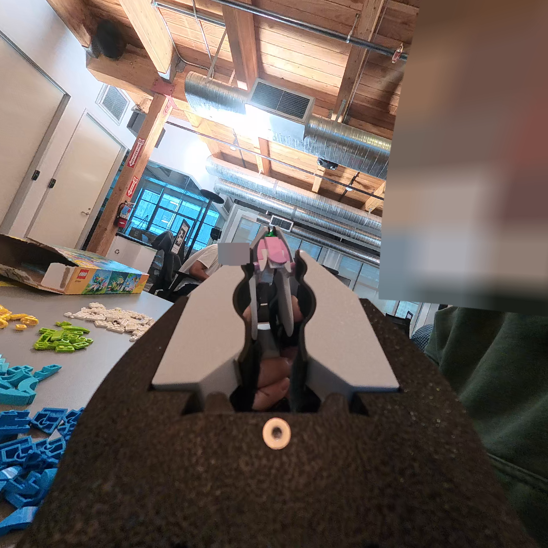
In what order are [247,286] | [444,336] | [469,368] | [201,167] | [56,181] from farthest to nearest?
[201,167], [56,181], [444,336], [469,368], [247,286]

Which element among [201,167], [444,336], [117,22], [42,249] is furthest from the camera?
[201,167]

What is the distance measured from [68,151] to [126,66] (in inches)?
62.01

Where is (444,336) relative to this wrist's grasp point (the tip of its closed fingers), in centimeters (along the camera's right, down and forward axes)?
(20.0, 8.8, 11.7)

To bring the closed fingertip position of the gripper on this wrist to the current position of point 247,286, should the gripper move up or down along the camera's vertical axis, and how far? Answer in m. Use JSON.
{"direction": "down", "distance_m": 0.021}

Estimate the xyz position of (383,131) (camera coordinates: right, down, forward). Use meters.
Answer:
(1.484, -1.932, 3.116)

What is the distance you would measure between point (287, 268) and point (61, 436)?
199mm

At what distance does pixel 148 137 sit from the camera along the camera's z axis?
3248 mm

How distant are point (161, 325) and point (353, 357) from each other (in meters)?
0.065

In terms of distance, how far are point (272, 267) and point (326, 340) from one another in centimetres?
6.8

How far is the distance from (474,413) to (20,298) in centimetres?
58.7

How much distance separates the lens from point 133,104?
4244 millimetres

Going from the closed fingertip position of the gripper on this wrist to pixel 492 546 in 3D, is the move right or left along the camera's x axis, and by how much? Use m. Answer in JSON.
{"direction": "right", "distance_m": 0.035}

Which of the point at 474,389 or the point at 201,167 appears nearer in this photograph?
the point at 474,389

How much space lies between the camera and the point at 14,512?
0.376 ft

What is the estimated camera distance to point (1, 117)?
2.798 meters

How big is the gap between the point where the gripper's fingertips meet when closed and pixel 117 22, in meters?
4.893

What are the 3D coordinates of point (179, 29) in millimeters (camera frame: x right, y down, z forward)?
(-1176, -3051, 2866)

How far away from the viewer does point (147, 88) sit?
327.7 cm

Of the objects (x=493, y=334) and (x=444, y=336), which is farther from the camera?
(x=444, y=336)

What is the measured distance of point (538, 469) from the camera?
0.136 meters

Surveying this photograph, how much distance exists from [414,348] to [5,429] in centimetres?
24.0

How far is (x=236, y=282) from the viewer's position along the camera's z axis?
10.2 centimetres

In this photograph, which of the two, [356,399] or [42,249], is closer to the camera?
[356,399]

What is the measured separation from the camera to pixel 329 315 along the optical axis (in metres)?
0.086

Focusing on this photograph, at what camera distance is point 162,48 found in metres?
2.964

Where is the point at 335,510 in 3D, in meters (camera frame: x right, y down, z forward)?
(0.011, 0.041, 0.040)
